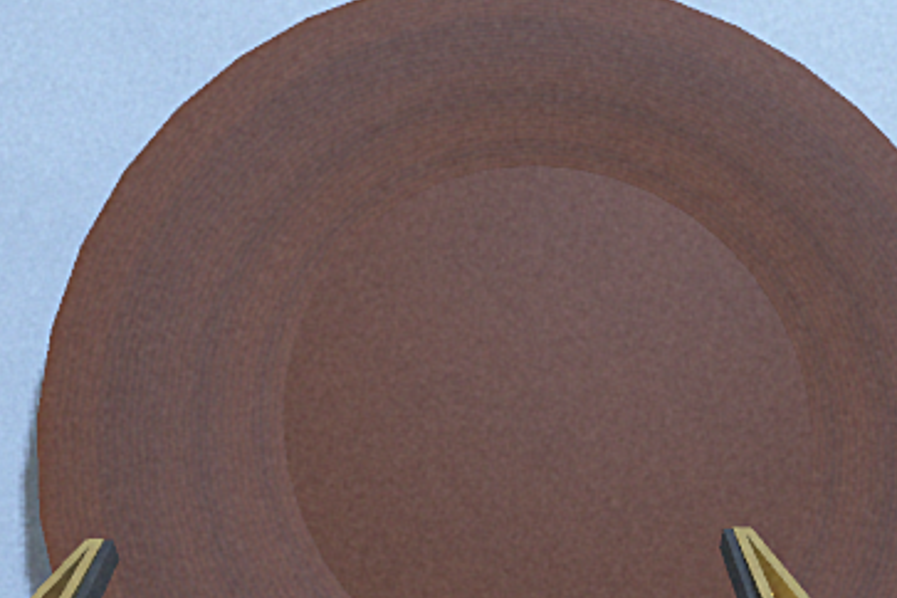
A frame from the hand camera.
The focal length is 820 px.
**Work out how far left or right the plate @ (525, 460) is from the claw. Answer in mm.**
right 24 mm

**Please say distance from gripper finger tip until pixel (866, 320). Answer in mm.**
around 159 mm

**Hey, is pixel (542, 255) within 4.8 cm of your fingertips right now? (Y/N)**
N

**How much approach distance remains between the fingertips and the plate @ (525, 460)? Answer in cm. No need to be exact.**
around 7 cm

